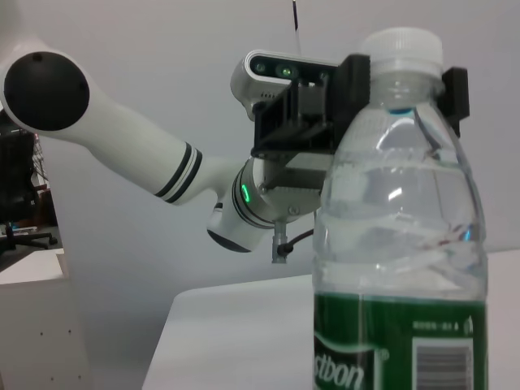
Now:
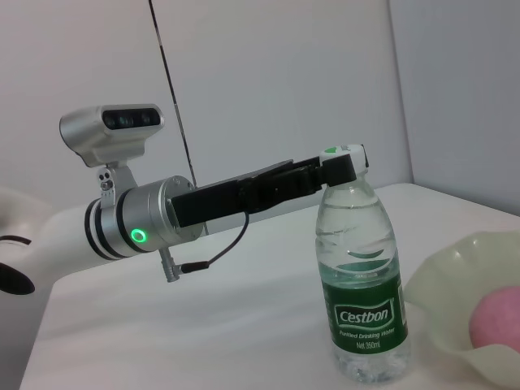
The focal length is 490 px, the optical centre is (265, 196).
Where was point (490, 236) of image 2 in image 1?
out of view
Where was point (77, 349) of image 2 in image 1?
[193, 373]
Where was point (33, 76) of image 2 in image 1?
[184, 102]
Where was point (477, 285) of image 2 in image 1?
out of view
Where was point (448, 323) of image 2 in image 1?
out of view
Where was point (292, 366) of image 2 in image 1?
out of view
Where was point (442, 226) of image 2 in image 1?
out of view
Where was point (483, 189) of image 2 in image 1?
out of view
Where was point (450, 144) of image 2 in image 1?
out of view
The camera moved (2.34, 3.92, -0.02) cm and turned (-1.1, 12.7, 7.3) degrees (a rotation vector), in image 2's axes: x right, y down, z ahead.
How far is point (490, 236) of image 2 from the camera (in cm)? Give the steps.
Match in image 1: out of view, so can't triangulate
Estimated depth ≈ 44.8 cm
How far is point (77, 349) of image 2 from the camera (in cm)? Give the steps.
Match in image 1: (193, 373)
Lens distortion: small
With the camera's turn undone = (193, 373) rotated by (1.1, -12.7, -7.3) degrees = (102, 387)
Shift in y = 387 − 349 = 38 px
Pixels from centre = 387 − 196 = 191 px
Depth = (focal length × move down − pixels from centre × move ahead) / shift = (490 × 3.92 − 191 × (-0.02)) / 38 = (1920.8 − (-3.82)) / 38 = 1924.62 / 38 = 50.6 cm
